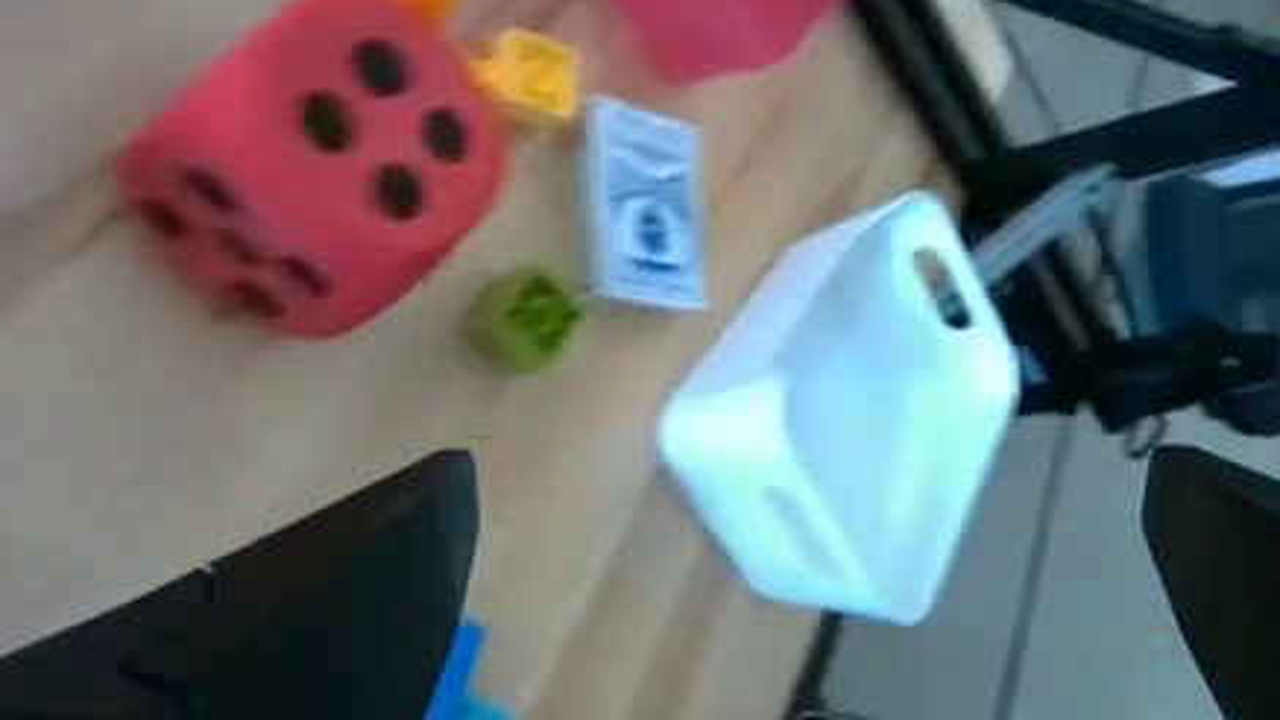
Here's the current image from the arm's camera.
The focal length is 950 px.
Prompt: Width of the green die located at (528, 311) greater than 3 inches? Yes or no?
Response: no

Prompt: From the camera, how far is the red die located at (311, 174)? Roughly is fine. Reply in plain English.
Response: About 10 inches from the camera.

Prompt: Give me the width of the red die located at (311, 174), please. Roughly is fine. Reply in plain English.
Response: About 4 inches, judging by the image.

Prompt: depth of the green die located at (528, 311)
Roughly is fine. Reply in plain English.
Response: The depth is 14 inches.

